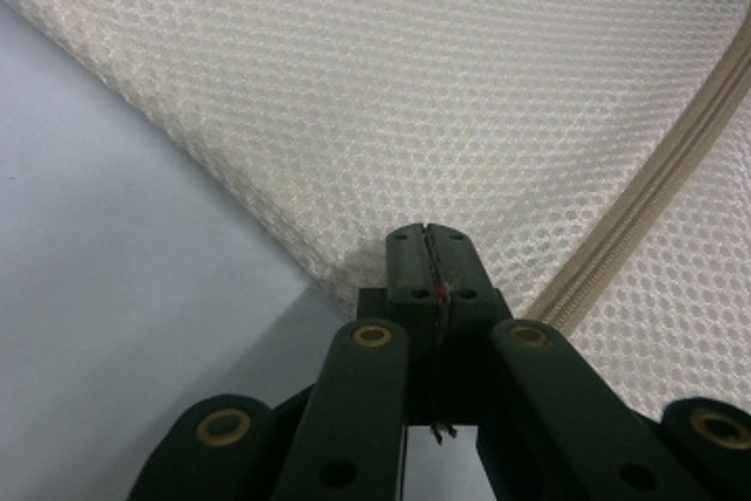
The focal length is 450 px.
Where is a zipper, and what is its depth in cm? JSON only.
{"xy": [562, 307], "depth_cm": 10.7}
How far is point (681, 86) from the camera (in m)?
0.158
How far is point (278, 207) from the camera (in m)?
0.112
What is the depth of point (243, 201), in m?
0.111
